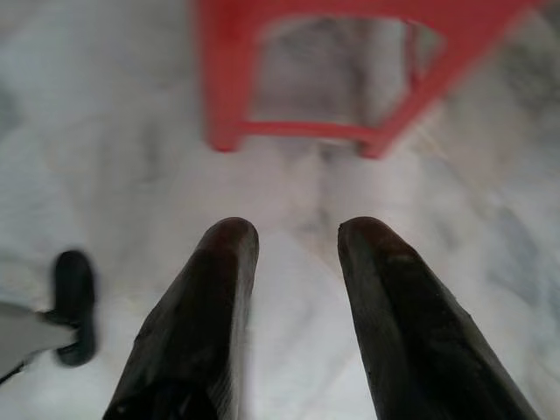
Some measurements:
(1) What's the camera's distance to the surface at x=157, y=159 in inches? Reply in plain English.
Solution: The estimated depth of the surface at x=157, y=159 from the camera is 26 inches.
(2) Say how far the surface at x=312, y=208 is from the surface at x=157, y=159. Measure in inches. Reply in plain English.
Solution: The real-world distance between the surface at x=312, y=208 and the surface at x=157, y=159 is approximately 12 inches.
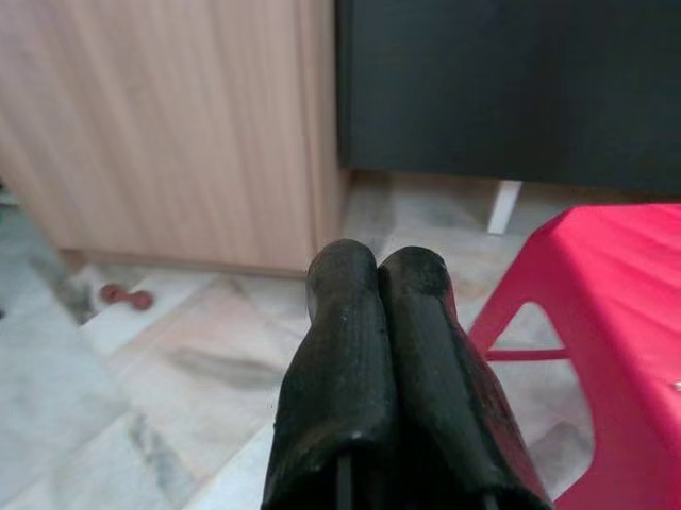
(3) What's the camera's distance to the surface at x=132, y=151 in inches? Reply in plain English.
Solution: The estimated depth of the surface at x=132, y=151 from the camera is 27 inches.
(4) Say how far the surface at x=95, y=89 is from the surface at x=262, y=130. Measure in inches. Reply in plain English.
Solution: The real-world distance between the surface at x=95, y=89 and the surface at x=262, y=130 is approximately 10 inches.
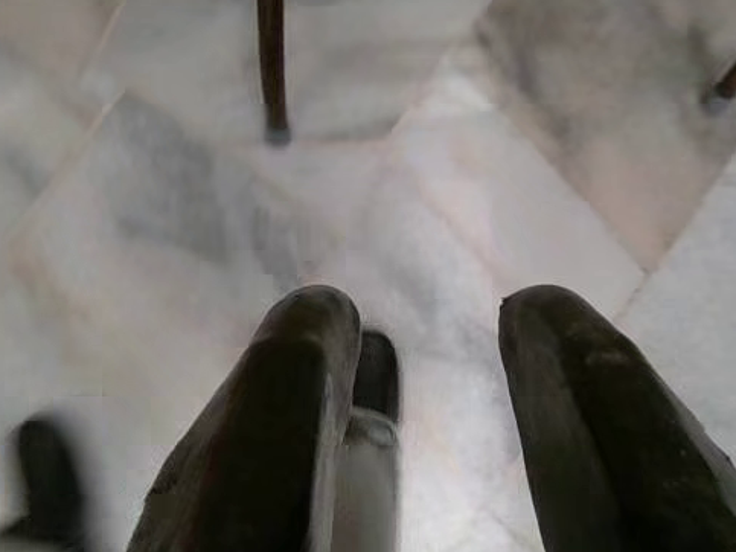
(5) What's the camera's distance to the surface at x=444, y=279 in inches? Reply in plain English.
Solution: The estimated depth of the surface at x=444, y=279 from the camera is 26 inches.
(6) Say how far the surface at x=477, y=226 is from the surface at x=444, y=279. Measure in inches. Reply in plain English.
Solution: The real-world distance between the surface at x=477, y=226 and the surface at x=444, y=279 is approximately 3 inches.
